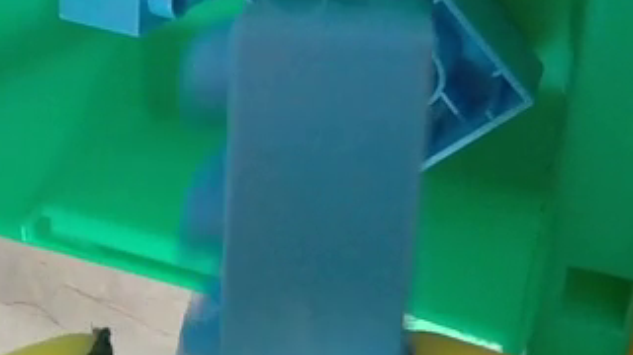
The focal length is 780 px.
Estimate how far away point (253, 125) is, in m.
0.07
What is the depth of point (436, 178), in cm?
16.2
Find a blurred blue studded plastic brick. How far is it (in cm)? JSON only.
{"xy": [318, 255], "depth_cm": 7.6}
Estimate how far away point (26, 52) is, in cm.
15.3
